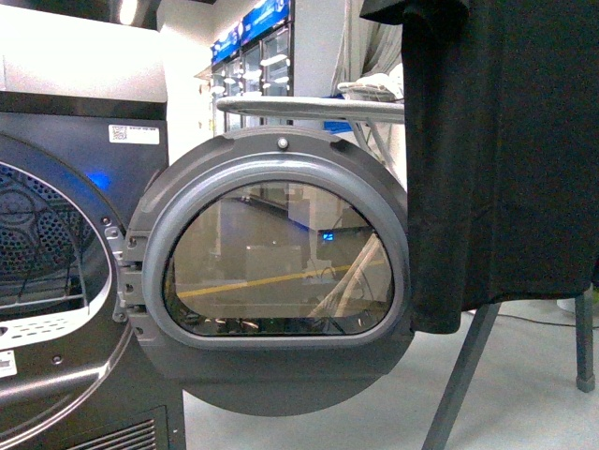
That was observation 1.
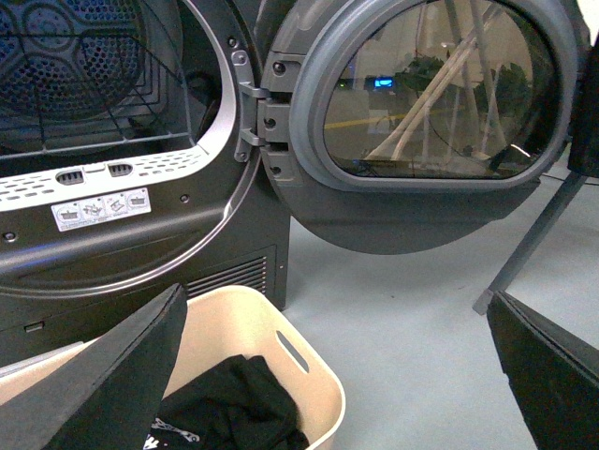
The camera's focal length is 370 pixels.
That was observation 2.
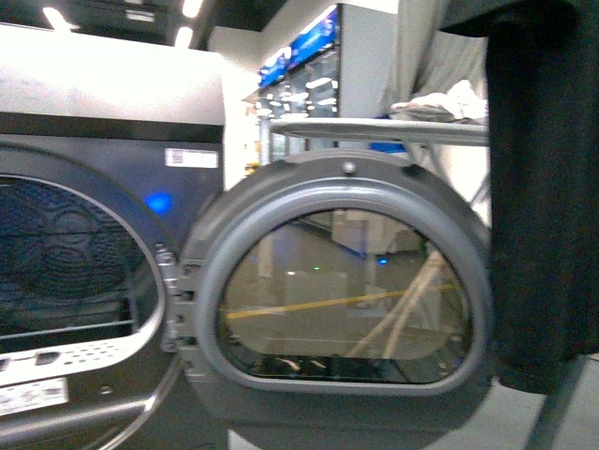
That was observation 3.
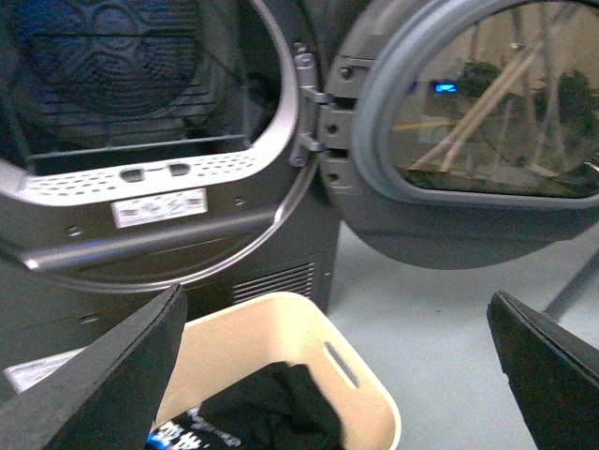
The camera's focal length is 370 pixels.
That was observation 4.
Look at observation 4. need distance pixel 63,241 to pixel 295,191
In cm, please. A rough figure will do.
31 cm.

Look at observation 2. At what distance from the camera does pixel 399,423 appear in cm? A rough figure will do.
57 cm.

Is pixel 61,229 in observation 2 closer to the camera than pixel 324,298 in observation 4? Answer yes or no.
Yes.

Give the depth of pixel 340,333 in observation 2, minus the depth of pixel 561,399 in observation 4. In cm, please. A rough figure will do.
68 cm.

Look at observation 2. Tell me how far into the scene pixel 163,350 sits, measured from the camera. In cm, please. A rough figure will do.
9 cm.

